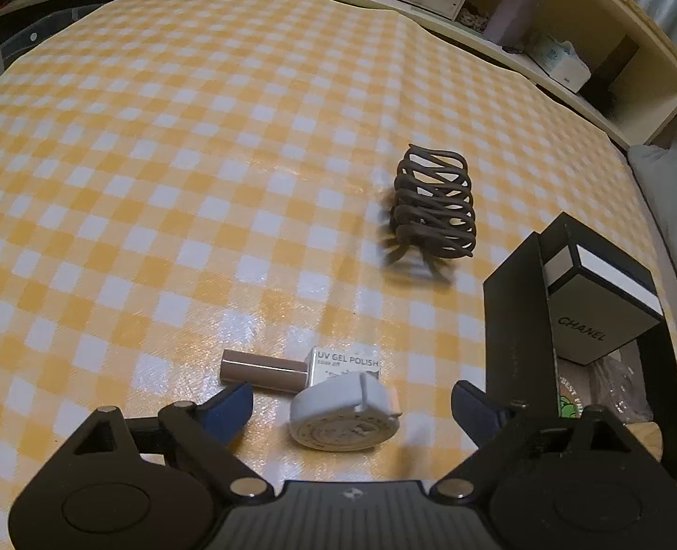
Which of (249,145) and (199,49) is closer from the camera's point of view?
(249,145)

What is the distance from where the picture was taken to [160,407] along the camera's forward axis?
14.8 centimetres

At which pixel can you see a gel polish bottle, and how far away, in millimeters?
(301, 367), 168 millimeters

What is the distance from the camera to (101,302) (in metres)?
0.164

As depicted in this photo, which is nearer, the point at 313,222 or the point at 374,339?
the point at 374,339

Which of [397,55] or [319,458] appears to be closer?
[319,458]

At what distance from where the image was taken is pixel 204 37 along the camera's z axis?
0.312m

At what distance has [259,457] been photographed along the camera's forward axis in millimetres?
150

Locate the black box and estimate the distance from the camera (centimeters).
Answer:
(515, 323), 20.1 centimeters

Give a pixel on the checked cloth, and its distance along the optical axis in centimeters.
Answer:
[165, 159], 22.6 centimeters

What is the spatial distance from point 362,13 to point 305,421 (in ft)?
1.854

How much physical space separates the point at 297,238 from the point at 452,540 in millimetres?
201

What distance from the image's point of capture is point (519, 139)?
38.6cm

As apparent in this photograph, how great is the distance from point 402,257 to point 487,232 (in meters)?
0.095

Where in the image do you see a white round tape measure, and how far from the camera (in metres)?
(346, 416), 0.135 metres

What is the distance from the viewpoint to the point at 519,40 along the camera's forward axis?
1.778ft

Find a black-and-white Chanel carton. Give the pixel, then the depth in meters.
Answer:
(596, 303), 0.177 meters

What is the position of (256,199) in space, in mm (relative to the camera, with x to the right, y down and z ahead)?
(-56, -52, 232)

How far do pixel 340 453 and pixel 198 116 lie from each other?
26.9 centimetres

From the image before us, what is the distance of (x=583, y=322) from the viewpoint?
0.194 meters

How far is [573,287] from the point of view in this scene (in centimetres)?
17.1

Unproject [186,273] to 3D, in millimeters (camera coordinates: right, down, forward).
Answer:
(-88, -2, 191)
